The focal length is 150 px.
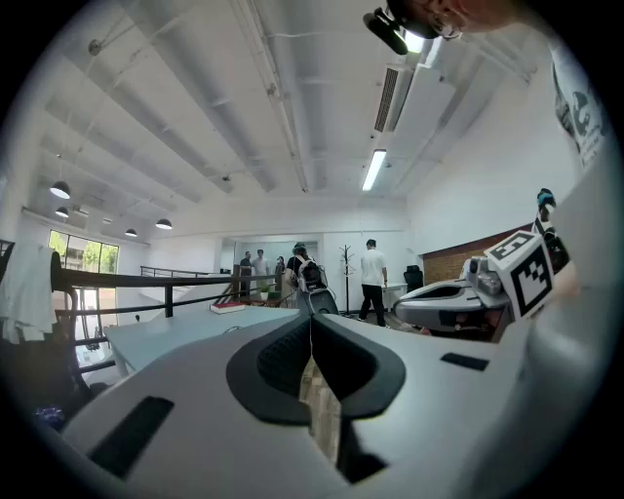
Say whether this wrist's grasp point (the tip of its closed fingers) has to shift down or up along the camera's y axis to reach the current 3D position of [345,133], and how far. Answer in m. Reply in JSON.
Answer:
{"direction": "up", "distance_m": 2.236}

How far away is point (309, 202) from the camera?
4.502 meters

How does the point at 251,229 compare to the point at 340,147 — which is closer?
the point at 340,147

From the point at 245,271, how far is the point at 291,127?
4491mm

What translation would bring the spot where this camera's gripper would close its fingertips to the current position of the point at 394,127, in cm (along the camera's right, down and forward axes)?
(129.5, -188.8, 163.1)

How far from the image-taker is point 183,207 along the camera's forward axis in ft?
16.149

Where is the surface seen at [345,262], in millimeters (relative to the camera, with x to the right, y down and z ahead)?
(961, 505, 3975)

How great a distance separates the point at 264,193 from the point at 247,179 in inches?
29.51

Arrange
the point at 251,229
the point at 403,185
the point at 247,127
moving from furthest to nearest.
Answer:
the point at 251,229, the point at 403,185, the point at 247,127

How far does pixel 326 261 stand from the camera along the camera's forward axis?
13.584 ft

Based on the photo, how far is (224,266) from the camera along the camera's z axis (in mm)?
5495

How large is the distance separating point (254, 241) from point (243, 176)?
2.887 metres

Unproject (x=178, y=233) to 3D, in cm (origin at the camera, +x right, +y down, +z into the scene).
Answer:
(-532.1, -44.4, 474.1)

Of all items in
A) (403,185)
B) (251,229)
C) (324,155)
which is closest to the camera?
(324,155)

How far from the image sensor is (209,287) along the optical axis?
339.4cm

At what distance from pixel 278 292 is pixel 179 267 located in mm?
5191

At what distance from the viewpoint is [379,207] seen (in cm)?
421.9

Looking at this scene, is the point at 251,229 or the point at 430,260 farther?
the point at 251,229

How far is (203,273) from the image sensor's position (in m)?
4.265

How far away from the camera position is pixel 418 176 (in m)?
3.168

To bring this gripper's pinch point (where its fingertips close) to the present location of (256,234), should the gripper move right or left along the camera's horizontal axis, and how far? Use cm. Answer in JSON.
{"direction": "left", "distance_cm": 171.7}

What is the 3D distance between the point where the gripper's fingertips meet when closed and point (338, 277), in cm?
404.0

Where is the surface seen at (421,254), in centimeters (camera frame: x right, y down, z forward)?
(316.6, 29.9, 361.2)

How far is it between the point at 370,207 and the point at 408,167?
5.296ft

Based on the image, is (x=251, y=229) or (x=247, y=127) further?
(x=251, y=229)

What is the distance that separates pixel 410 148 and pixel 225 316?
13.084 ft

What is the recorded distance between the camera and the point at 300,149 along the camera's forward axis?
2692 millimetres
